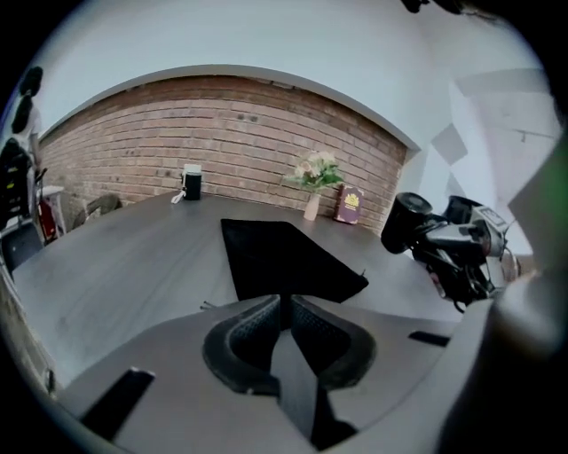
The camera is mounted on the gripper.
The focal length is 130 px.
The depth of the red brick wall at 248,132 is 61.1 cm.
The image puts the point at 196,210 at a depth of 44.0 cm.
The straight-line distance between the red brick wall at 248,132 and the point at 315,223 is 59.3 cm.
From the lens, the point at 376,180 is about 79.6 cm away.
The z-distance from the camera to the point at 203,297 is 15.9 cm.
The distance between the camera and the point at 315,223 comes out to 61.9 cm.
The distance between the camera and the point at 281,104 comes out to 57.0 cm.
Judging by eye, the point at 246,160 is 66.4 cm from the camera.
